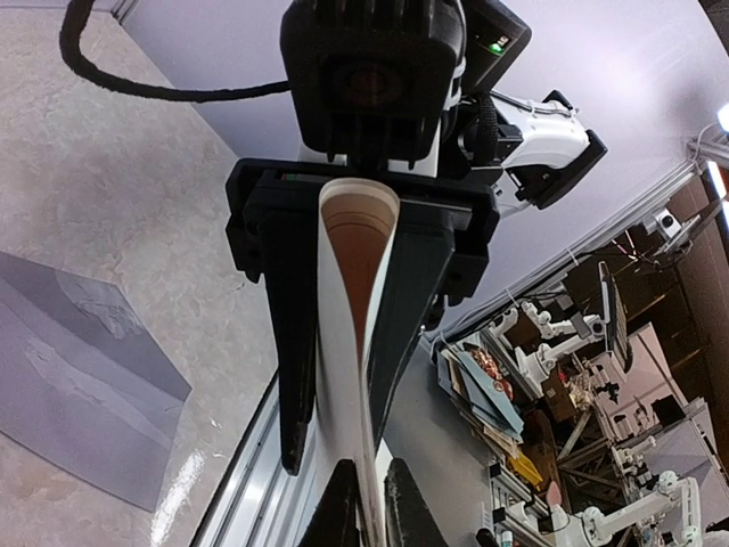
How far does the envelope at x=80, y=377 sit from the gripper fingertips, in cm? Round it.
29

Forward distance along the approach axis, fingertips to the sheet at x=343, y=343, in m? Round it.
0.02

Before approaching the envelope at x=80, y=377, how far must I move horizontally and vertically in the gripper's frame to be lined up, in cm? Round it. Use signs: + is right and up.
(-23, -10)

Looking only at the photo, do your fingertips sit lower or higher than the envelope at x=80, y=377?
Lower.

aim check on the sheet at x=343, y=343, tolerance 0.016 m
No.

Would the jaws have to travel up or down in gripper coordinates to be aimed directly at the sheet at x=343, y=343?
up

